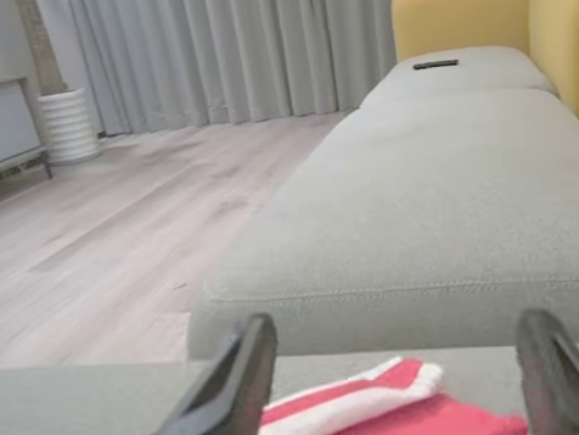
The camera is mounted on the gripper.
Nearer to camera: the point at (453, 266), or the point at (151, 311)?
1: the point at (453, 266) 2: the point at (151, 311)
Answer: 1
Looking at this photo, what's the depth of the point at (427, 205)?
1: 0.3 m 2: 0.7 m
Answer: 2
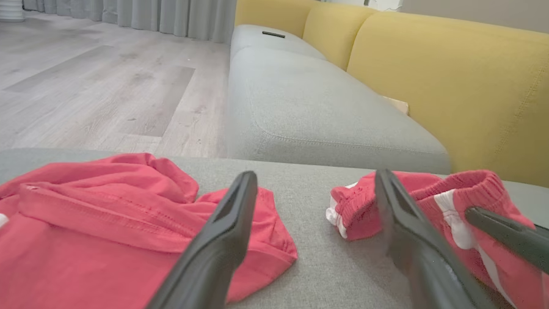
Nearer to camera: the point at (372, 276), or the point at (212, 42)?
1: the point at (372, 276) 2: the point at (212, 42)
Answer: 1
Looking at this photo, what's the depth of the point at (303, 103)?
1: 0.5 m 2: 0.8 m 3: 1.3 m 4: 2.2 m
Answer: 2
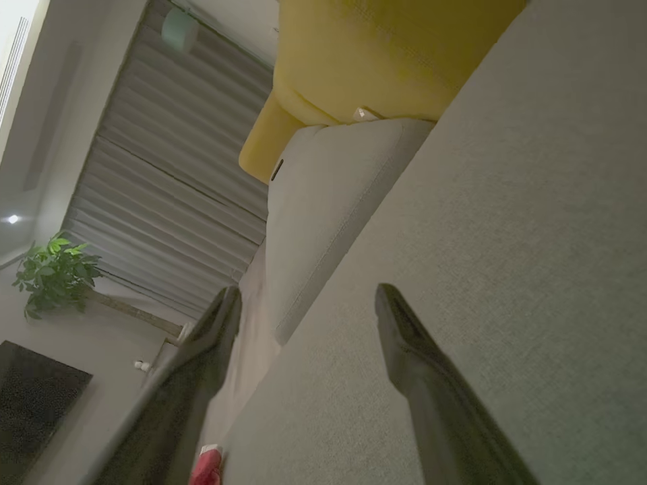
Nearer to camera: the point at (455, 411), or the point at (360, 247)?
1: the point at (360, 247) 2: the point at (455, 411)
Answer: 2
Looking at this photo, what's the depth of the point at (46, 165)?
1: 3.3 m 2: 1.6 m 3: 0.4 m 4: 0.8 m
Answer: 1
